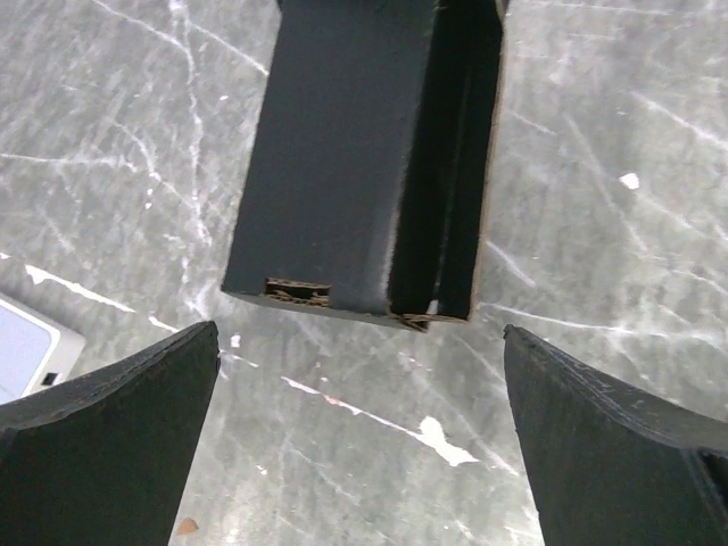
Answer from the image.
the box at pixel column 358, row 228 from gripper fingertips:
3.4 centimeters
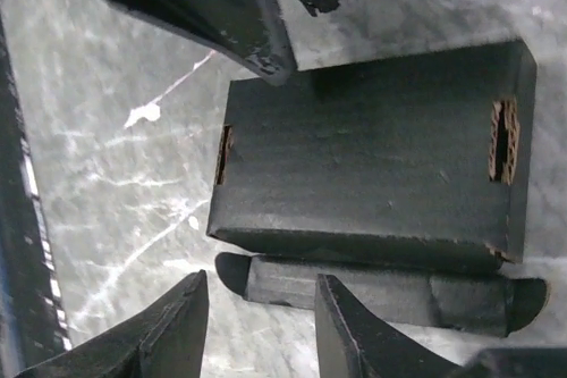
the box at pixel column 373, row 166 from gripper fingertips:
7.4 centimeters
